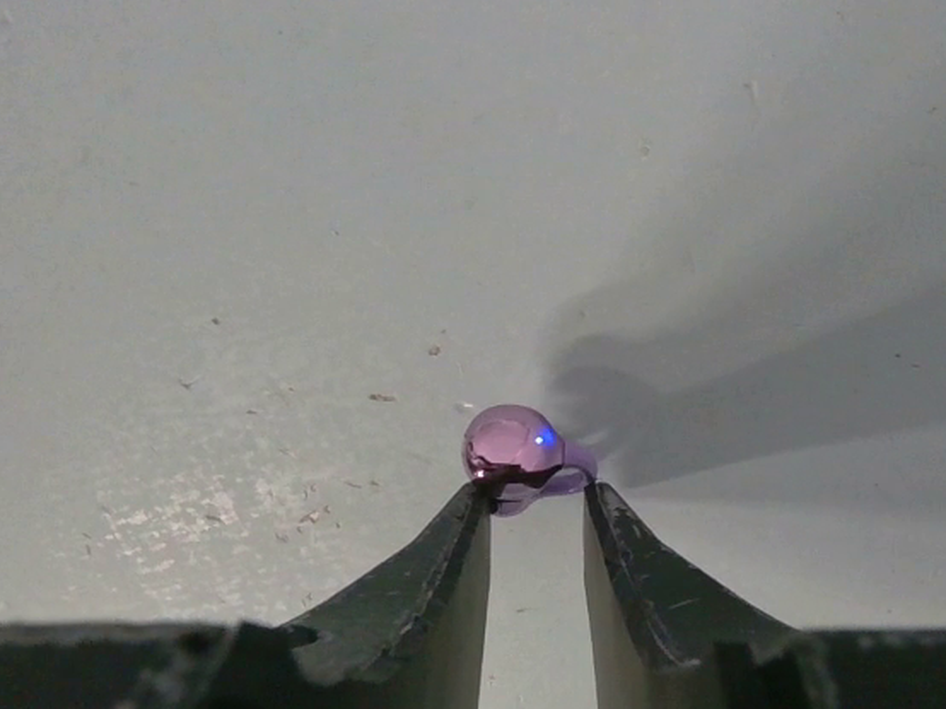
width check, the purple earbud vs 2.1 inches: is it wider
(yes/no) No.
